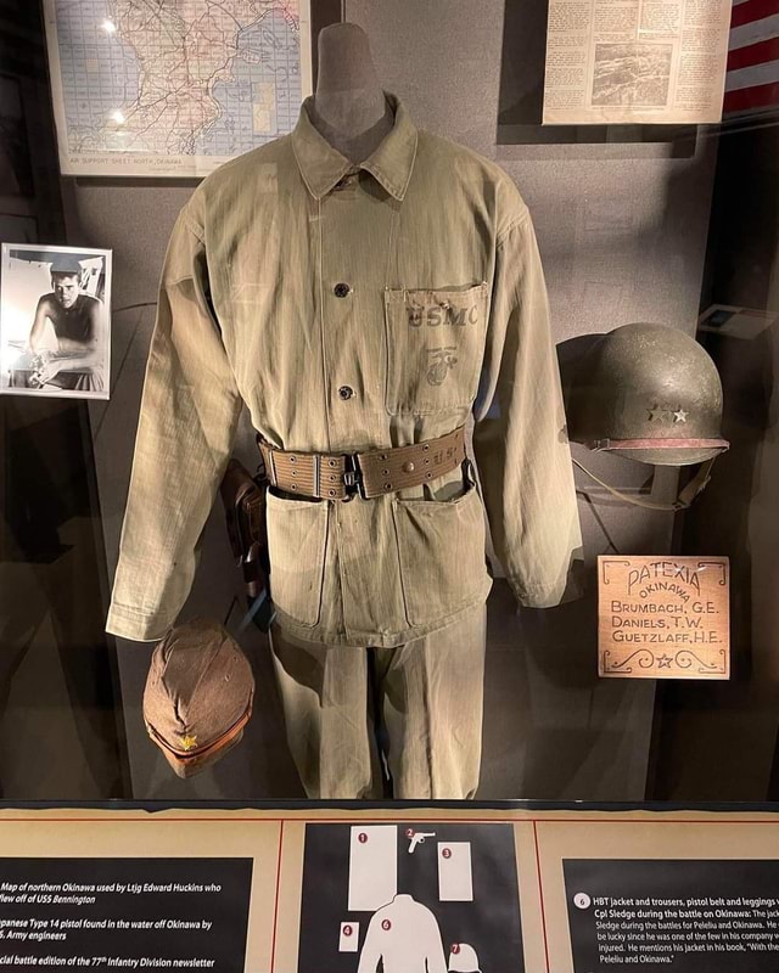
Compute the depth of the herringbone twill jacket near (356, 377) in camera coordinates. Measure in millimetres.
I'd say 1546 mm.
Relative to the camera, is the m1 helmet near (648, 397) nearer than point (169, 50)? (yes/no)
no
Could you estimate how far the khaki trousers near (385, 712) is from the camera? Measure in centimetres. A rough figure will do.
Somewhere near 175 cm.
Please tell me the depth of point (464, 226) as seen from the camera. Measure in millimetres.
1528 mm, roughly.
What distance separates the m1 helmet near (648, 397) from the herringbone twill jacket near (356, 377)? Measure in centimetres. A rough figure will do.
45 cm or so.
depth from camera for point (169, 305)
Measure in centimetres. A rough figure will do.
About 159 cm.
